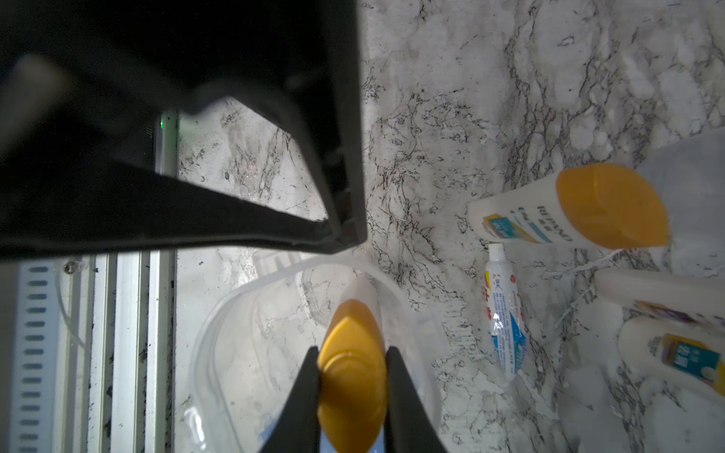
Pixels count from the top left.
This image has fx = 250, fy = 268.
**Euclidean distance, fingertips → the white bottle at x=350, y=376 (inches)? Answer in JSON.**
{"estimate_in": 0.7}

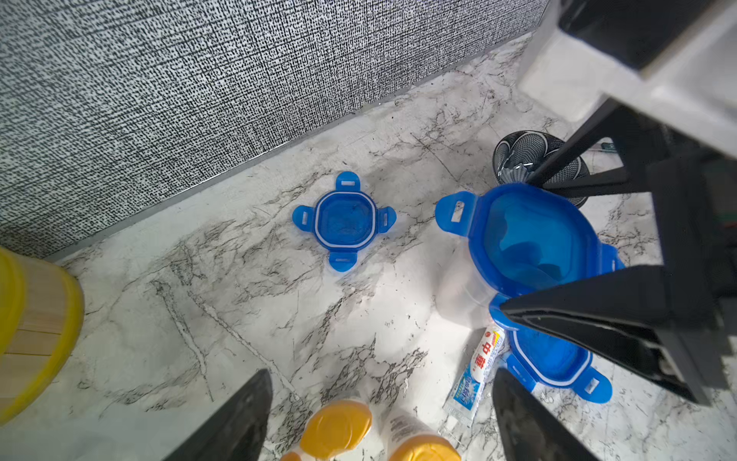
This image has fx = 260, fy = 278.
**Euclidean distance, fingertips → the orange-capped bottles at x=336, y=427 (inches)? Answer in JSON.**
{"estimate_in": 2.9}

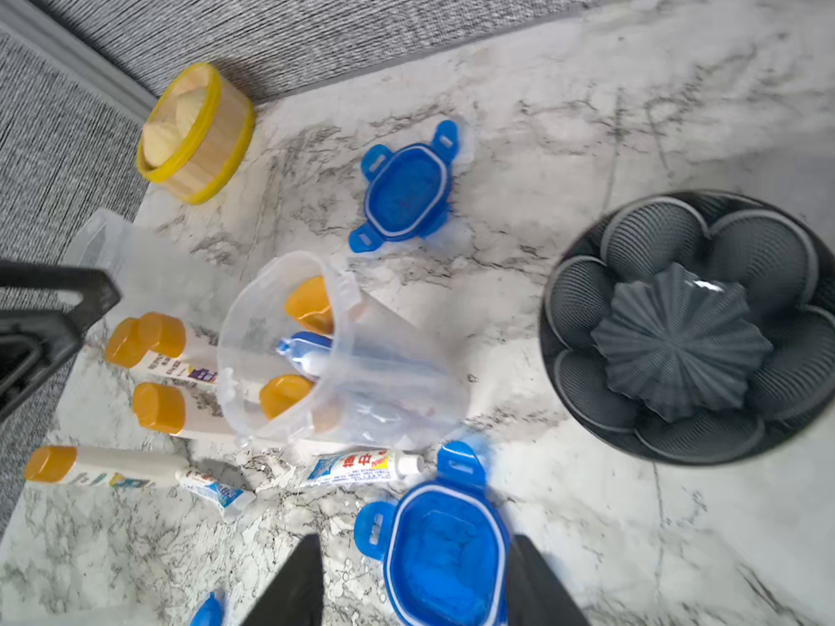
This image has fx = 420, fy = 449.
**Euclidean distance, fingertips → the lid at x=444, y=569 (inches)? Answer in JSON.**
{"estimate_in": 7.4}

